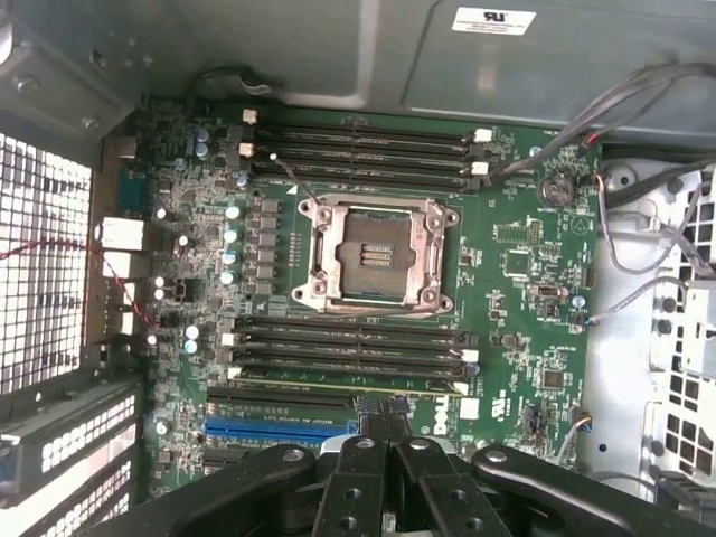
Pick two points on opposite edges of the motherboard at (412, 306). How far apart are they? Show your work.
True size ≈ 28.7 cm
Edge pixels: (148, 298), (587, 312)
Size in pixels = √((587 − 148)² + (312 − 298)²) = 439 px
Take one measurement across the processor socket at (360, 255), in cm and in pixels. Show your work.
True size ≈ 8.4 cm
Edge pixels: (310, 252), (441, 260)
Size in pixels = √((441 − 310)² + (260 − 252)²) = 131 px
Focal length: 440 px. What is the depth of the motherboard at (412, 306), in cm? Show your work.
Depth = focal length × true size ÷ size in pixels = 440 × 28.7 ÷ 439 = 28.8 cm
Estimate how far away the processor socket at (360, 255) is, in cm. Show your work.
Depth = focal length × true size ÷ size in pixels = 440 × 8.4 ÷ 131 = 28.2 cm
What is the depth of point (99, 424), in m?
0.234
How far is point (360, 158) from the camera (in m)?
0.285
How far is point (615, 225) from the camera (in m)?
0.307
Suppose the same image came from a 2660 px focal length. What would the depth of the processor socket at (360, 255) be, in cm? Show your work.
Depth = focal length × true size ÷ size in pixels = 2660 × 8.4 ÷ 131 = 170.6 cm
